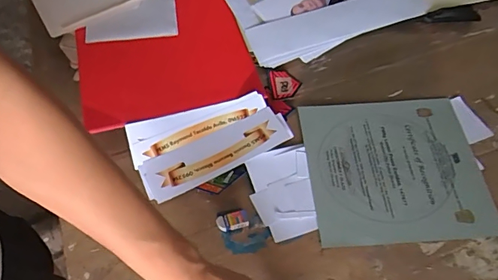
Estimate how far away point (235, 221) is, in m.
0.53
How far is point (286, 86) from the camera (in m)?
0.65
